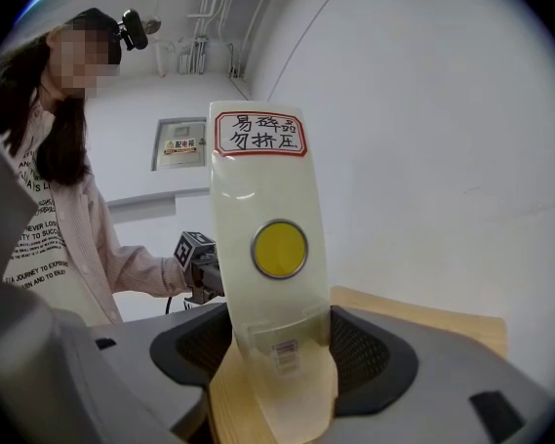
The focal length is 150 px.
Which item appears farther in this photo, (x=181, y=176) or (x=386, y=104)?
(x=181, y=176)

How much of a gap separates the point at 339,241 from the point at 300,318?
59.4cm

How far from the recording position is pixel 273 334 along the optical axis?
0.08 m

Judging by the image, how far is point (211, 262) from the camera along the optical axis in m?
0.28

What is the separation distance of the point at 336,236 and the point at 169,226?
1306mm

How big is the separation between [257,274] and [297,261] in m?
0.02

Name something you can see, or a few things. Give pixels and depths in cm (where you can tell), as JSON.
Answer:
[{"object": "round yellow disc", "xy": [280, 249], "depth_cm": 8.2}, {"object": "red-bordered handwritten label", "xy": [258, 135]}]

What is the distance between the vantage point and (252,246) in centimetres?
7.9

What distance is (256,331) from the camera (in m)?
0.07

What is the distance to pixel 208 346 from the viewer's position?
67mm

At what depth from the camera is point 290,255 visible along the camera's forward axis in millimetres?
84

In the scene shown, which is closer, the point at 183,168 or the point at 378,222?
the point at 378,222

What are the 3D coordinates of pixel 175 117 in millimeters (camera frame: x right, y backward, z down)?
(-1034, -1137, -1062)

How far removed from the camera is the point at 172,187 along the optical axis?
41.84 inches

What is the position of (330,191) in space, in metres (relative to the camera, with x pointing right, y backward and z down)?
(0.239, -0.642, -0.139)

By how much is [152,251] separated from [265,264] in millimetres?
1448

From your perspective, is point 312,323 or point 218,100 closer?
point 312,323

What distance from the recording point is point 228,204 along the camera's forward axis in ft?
0.26
